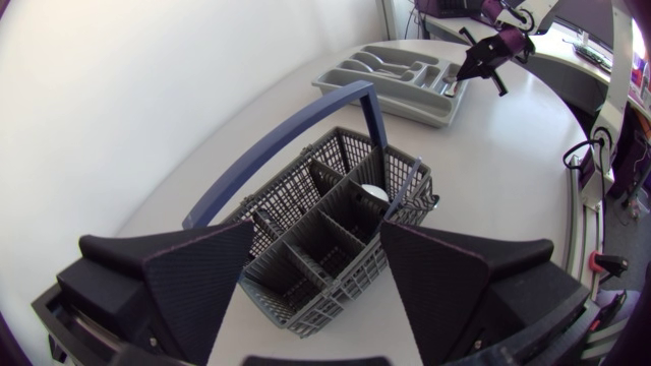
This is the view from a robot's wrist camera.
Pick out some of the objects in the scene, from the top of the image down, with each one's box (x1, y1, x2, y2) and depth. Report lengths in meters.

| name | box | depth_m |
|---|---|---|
| gray cutlery tray | [312, 46, 467, 128] | 0.471 |
| gray dishwasher cutlery basket | [183, 81, 438, 338] | 0.276 |

